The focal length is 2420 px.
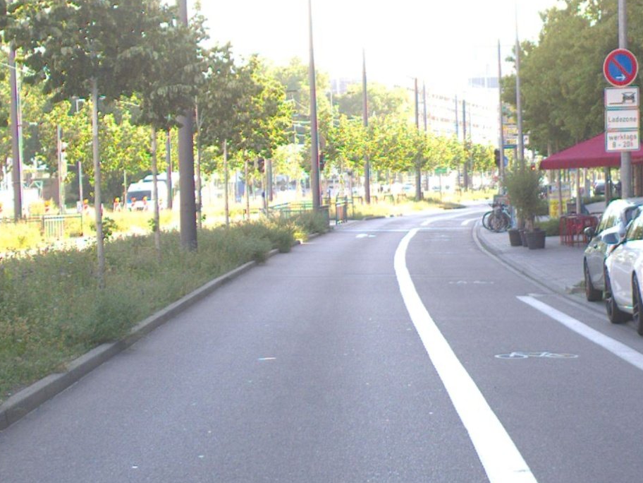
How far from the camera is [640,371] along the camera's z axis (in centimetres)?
1920

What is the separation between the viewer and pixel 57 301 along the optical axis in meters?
22.6

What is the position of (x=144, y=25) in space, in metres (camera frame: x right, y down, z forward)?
(-2.52, -3.05, 34.55)

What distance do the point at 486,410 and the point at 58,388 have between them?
10.6 feet

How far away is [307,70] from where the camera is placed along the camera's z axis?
74.1 meters

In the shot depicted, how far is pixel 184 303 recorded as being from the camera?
94.2ft

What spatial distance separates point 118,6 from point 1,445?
20.3m

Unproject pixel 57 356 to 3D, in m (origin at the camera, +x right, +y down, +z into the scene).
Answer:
(-2.10, 0.90, 19.24)

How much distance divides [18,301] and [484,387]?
5686 mm

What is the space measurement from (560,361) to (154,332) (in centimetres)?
516

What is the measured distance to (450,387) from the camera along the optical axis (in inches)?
705

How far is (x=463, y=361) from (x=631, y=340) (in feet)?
10.5

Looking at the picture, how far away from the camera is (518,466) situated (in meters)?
13.0

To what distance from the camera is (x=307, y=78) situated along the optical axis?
7455cm

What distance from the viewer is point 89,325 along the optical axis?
2289 centimetres

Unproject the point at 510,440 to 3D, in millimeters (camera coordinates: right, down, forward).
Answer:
(1114, 1168, 14264)

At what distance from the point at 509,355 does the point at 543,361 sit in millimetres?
694

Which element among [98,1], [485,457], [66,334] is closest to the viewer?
[485,457]

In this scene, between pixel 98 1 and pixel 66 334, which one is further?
pixel 98 1

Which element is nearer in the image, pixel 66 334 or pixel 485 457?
pixel 485 457

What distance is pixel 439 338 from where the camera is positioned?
23470 mm

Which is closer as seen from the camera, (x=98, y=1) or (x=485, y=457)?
(x=485, y=457)

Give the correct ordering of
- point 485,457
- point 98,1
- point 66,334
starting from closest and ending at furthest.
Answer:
1. point 485,457
2. point 66,334
3. point 98,1
